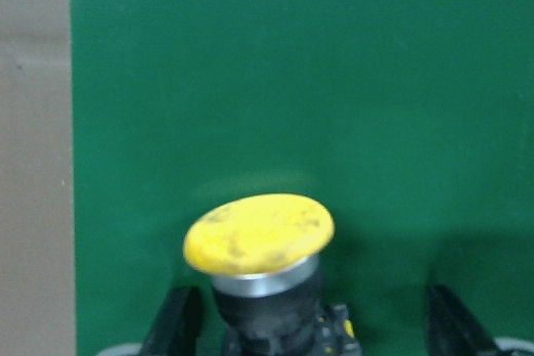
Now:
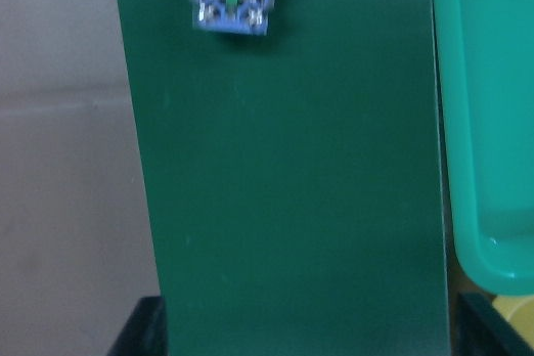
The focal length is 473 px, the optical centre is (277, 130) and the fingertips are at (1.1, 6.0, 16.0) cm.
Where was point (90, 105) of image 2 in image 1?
[13, 64]
